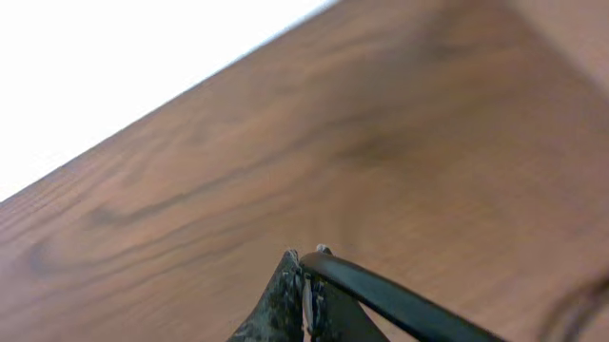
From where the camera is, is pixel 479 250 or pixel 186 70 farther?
pixel 186 70

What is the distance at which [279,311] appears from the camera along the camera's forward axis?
60 millimetres

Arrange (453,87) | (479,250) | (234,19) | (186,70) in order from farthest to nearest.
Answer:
(186,70)
(234,19)
(453,87)
(479,250)

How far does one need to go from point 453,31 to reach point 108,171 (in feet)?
1.076

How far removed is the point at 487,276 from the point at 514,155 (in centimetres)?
8.3

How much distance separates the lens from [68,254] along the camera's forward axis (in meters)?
0.279

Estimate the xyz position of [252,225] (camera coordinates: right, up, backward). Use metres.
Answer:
(-0.038, -0.044, -0.241)

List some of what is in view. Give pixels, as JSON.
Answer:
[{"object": "black cord", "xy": [400, 299]}]

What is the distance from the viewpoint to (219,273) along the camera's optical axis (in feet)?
0.778

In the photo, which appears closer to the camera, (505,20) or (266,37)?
(505,20)

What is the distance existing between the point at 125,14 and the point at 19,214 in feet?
0.787

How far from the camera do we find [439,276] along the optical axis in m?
0.199

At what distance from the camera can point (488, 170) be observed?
8.20 inches

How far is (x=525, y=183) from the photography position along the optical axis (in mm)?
200

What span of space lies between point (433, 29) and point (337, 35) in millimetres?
78

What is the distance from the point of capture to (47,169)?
1.007 ft

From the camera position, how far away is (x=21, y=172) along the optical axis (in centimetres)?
29.5

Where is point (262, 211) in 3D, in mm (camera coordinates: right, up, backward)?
(-31, -33, -242)
